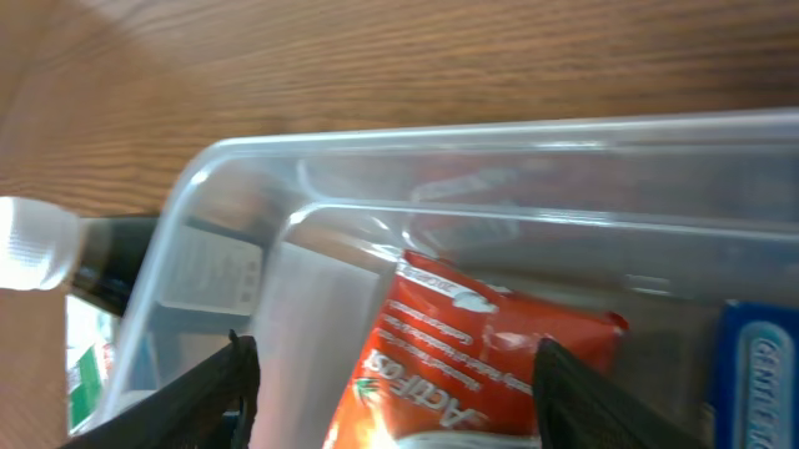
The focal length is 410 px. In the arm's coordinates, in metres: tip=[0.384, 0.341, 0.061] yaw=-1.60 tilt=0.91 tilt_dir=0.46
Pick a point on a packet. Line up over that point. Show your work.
Packet: at (440, 388)
Where the gripper would land: (438, 371)
Error right in the image ≈ 0.000 m
Error up in the image ≈ -0.004 m
Image right, in the arm's axes = (cos(yaw), sin(yaw)) = (cos(-1.60), sin(-1.60)) = (-0.029, -1.000)
Image up, in the arm's axes = (-sin(yaw), cos(yaw)) = (1.000, -0.029)
Move = error right × image right + error up × image up = 0.000 × (-0.029, -1.000) + (-0.004) × (1.000, -0.029) = (-0.004, 0.000) m
Goal = tip + move = (0.384, 0.341) + (-0.004, 0.000) = (0.380, 0.341) m
Length of the move = √((-0.004)² + 0.000²) = 0.004 m
Lined up already (within 0.02 m)? 0.004 < 0.02, so yes
